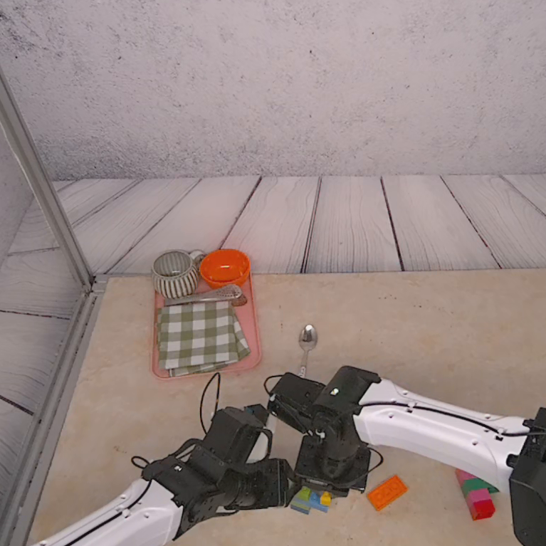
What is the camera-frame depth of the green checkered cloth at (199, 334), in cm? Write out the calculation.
Edge pixels: (157, 341), (241, 326)
Real size ~ 17.5 cm
Apparent size = sqrt((241 - 157)**2 + (341 - 326)**2) = 85 px
Focal length ~ 540 px
Depth = focal length * real size / apparent size = 540 * 17.5 / 85 = 111.2 cm
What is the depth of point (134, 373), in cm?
107.1
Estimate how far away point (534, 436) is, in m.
0.523
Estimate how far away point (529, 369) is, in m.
1.075
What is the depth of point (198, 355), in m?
1.078
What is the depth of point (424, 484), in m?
0.914
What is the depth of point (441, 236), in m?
1.200
